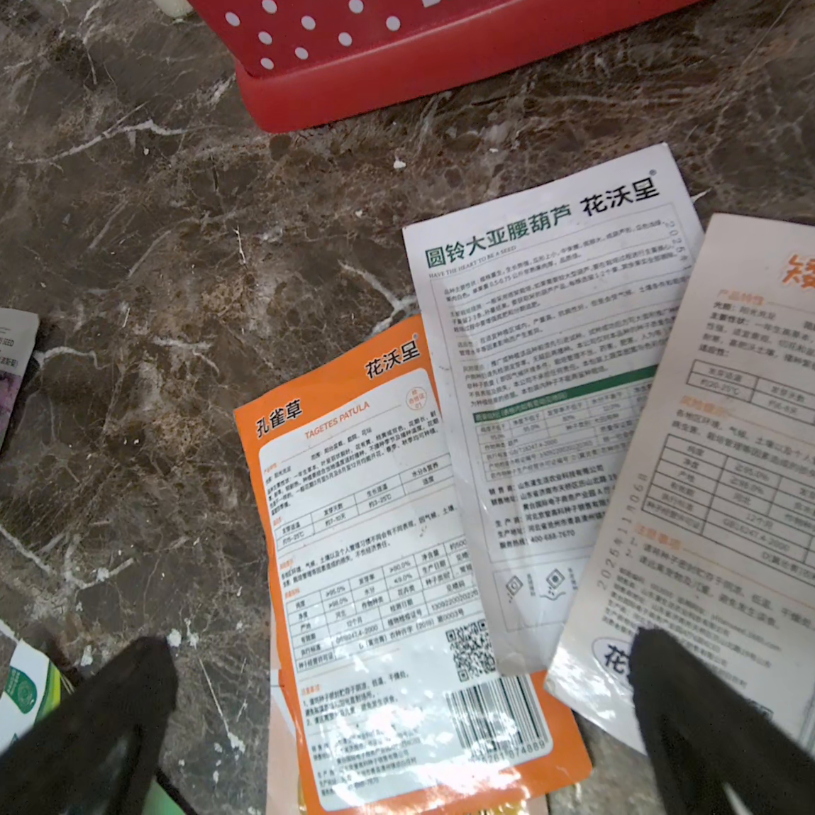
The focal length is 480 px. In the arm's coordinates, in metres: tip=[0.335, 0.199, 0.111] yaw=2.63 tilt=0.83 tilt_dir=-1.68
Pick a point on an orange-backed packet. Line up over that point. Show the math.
Orange-backed packet: pixel (423, 733)
Spot straight below the gripper: (497, 605)
Offset right in the image ≈ -0.028 m
Offset up in the image ≈ -0.042 m
Image right, in the arm's axes = (cos(yaw), sin(yaw)) = (cos(2.63), sin(2.63)) = (-0.872, 0.490)
Image up, in the arm's axes = (-sin(yaw), cos(yaw)) = (-0.490, -0.872)
Move = offset right * image right + offset up * image up = -0.028 * (-0.872, 0.490) + (-0.042) * (-0.490, -0.872) = (0.045, 0.023) m
Goal = tip + move = (0.335, 0.199) + (0.045, 0.023) = (0.380, 0.222) m
Distance to move = sqrt(0.045^2 + 0.023^2) = 0.051 m
Lined up before moving (within 0.02 m)? 0.051 >= 0.02, so no
